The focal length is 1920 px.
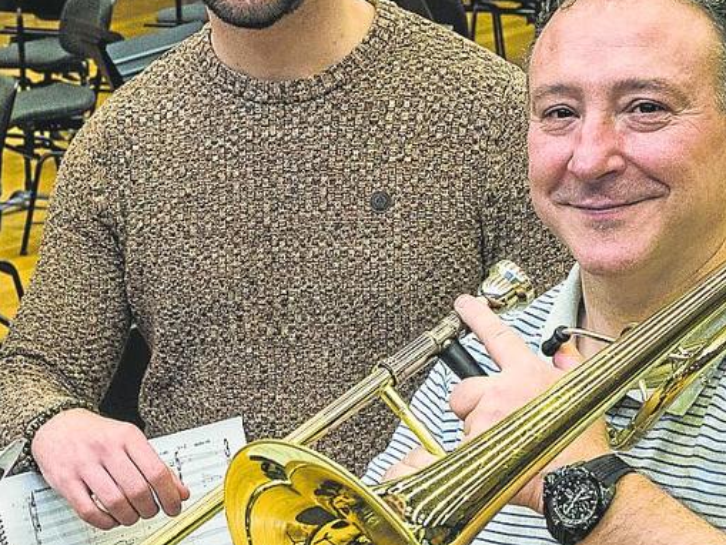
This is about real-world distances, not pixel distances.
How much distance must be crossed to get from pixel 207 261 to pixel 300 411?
23 centimetres

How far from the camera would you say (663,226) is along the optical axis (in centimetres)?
189

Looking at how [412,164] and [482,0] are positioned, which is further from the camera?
[482,0]

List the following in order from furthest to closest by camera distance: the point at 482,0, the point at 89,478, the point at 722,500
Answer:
the point at 482,0
the point at 89,478
the point at 722,500

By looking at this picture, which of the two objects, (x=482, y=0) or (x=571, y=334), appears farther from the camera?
(x=482, y=0)

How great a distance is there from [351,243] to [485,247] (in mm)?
173

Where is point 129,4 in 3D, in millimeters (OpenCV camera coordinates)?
(-1938, -2220, 15822)

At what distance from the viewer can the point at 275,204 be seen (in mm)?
2482

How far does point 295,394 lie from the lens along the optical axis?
2466mm

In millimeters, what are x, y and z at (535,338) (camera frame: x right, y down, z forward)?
(187, 72, 2113)

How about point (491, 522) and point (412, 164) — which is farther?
point (412, 164)

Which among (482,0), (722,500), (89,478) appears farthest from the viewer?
(482,0)

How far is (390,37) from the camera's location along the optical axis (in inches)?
100

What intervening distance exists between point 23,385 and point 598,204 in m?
0.87

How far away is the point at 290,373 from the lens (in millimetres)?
2468

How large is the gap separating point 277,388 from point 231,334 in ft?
0.31

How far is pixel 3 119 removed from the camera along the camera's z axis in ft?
23.8

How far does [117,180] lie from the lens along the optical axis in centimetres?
252

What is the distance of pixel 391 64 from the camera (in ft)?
8.27

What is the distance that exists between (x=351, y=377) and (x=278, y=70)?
41 centimetres

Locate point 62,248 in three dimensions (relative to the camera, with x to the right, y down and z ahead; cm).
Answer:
(-40, -3, 255)

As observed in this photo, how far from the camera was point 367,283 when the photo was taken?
2.45 metres

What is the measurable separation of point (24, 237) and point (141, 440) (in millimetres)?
6854
